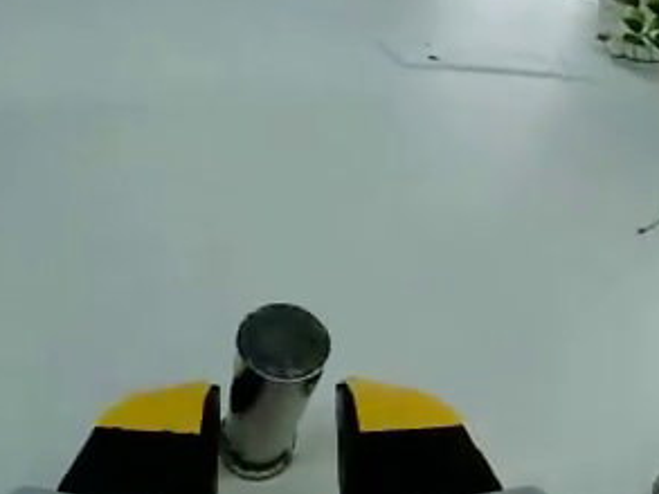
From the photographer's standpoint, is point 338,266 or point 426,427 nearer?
point 426,427

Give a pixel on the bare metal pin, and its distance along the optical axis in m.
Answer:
(282, 358), 0.096 m

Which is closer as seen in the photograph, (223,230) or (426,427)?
(426,427)

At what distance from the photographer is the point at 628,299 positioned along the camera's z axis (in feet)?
0.741

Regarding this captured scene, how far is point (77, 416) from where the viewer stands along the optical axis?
132mm

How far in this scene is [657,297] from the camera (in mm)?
231

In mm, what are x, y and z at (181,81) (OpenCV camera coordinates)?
(-97, -109, 291)

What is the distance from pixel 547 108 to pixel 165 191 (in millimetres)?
338

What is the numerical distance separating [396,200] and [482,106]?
0.537 ft

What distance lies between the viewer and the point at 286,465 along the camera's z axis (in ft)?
0.458

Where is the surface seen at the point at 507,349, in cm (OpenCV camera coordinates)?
(7.6, 4.5, 19.0)

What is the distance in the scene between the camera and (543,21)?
660 mm

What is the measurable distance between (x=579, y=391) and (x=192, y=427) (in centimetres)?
16.4

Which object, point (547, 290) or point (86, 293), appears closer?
point (86, 293)

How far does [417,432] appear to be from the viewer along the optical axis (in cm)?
9.1

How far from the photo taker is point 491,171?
286 mm

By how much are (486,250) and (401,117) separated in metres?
0.122

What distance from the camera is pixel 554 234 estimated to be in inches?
9.97
